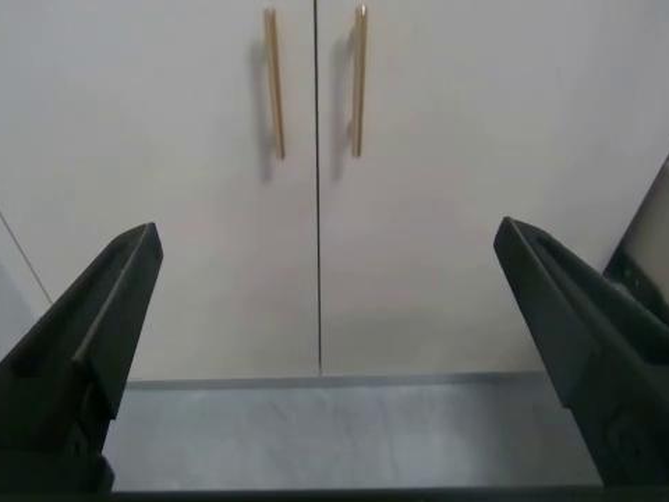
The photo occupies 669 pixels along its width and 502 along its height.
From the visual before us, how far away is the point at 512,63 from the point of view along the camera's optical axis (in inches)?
18.20

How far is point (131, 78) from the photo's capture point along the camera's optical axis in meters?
0.437

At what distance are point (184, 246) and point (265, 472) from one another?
0.464 m

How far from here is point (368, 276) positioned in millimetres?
656

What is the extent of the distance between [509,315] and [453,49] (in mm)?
439

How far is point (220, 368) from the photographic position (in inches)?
31.25

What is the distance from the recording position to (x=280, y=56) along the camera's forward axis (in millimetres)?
437

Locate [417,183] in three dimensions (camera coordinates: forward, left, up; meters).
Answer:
(0.551, -0.096, 0.080)

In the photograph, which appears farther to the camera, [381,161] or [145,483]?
[145,483]

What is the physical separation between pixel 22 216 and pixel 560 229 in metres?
0.690

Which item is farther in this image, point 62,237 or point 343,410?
point 343,410

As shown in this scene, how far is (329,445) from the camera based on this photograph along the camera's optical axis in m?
0.848

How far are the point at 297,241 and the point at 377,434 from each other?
466 millimetres

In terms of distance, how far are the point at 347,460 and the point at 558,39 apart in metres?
0.718

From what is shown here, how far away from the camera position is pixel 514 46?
0.451m

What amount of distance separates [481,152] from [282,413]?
62.8 cm

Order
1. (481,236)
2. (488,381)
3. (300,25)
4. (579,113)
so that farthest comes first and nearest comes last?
(488,381), (481,236), (579,113), (300,25)

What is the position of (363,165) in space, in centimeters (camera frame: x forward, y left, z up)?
(52.7, -3.0, 9.8)

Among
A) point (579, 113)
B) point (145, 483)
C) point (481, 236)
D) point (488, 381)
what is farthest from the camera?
point (488, 381)

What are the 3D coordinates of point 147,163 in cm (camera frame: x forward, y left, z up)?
(50.4, 21.5, 10.0)

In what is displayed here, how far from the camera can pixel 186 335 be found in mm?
722

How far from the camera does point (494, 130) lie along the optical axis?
0.511m

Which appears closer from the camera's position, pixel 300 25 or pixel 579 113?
pixel 300 25
